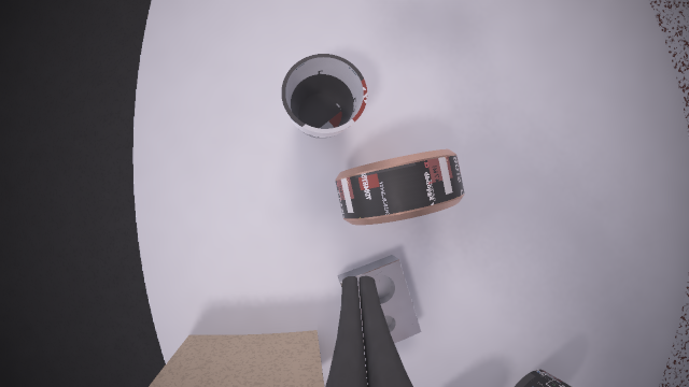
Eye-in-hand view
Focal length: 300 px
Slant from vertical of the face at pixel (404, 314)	90°
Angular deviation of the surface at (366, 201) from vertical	43°
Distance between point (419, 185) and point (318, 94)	12.1 cm
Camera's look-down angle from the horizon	82°
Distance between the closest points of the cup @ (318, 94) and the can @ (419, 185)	2.4 cm
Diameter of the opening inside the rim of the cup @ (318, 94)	4.9 cm
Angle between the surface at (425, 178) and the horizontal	2°
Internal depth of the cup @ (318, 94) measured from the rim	5.2 cm
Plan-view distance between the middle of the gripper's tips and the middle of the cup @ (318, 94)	10.3 cm
